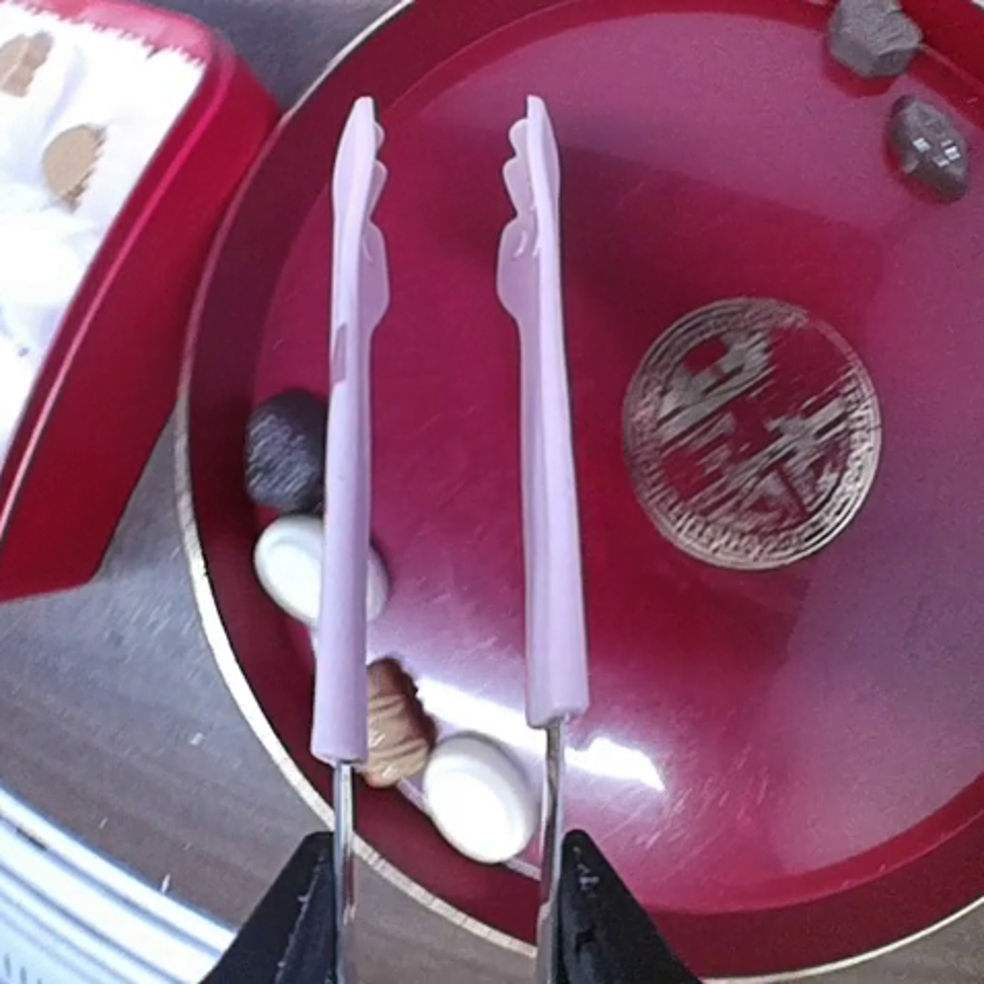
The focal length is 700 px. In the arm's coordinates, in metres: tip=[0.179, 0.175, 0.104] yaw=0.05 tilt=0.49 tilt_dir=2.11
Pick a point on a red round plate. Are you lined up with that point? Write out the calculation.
Red round plate: pixel (826, 746)
Going straight down, the gripper lands at: (531, 692)
Offset right in the image ≈ 0.084 m
Offset up in the image ≈ -0.018 m
Image right, in the arm's axes = (cos(yaw), sin(yaw)) = (cos(0.05), sin(0.05)) = (0.999, 0.050)
Image up, in the arm's axes = (-sin(yaw), cos(yaw)) = (-0.050, 0.999)
Move = offset right * image right + offset up * image up = 0.084 * (0.999, 0.050) + (-0.018) * (-0.050, 0.999) = (0.085, -0.014) m
Goal = tip + move = (0.179, 0.175) + (0.085, -0.014) = (0.264, 0.161) m
Distance to move = sqrt(0.085^2 + (-0.014)^2) = 0.086 m
Lined up (within 0.02 m)? 0.086 >= 0.02, so no
